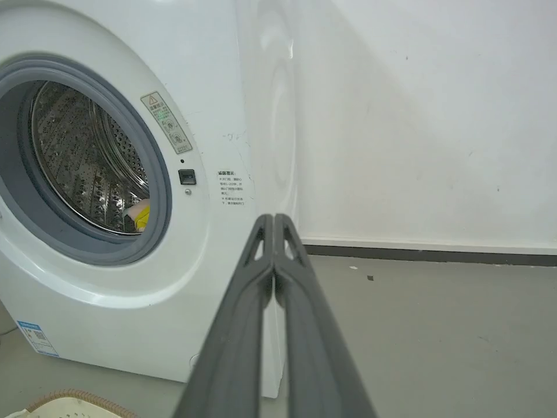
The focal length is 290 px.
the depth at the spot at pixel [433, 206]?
85.0 cm
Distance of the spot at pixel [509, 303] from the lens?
75.8 cm
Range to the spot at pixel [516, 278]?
83.4 cm
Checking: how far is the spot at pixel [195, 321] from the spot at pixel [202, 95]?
37.1 cm
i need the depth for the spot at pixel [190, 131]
35.3 cm
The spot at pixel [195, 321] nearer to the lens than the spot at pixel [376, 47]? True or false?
True
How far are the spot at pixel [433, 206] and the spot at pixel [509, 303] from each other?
31.4 cm
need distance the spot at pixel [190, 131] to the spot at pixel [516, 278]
98.4 cm
